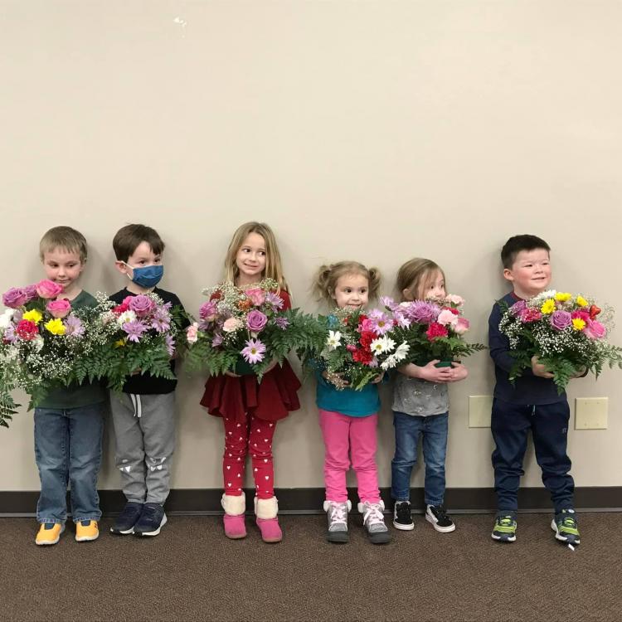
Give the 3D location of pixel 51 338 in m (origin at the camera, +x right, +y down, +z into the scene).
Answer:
(-1.17, 0.13, 2.60)

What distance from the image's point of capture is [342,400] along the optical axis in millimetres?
2908

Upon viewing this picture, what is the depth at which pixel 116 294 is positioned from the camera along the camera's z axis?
2.93m

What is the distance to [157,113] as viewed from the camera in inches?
117

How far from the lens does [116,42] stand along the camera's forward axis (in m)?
2.95

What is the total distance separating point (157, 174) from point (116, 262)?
1.68 feet

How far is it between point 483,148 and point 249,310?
1.51 meters

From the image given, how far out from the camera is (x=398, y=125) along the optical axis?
3006 millimetres

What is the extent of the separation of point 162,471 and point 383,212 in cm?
179

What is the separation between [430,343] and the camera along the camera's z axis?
2748 mm

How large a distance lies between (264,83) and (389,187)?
84cm

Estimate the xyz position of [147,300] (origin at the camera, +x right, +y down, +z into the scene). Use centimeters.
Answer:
(-75, -5, 262)

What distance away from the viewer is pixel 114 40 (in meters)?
2.95

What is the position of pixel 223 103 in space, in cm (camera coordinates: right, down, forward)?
(-45, -107, 298)

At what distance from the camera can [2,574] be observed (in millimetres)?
2588

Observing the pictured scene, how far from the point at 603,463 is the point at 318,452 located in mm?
1581

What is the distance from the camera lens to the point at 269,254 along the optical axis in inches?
117

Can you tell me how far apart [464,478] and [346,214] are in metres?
1.59
